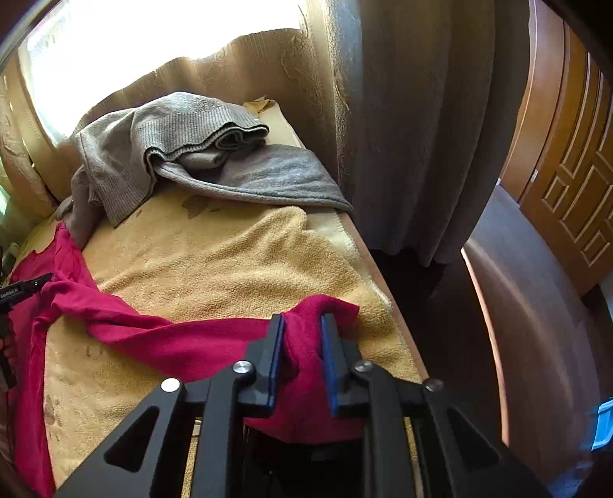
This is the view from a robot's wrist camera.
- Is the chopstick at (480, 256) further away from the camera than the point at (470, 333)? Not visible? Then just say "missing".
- missing
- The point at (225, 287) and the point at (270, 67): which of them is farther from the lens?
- The point at (270, 67)
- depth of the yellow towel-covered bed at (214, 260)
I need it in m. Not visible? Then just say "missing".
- 0.186 metres
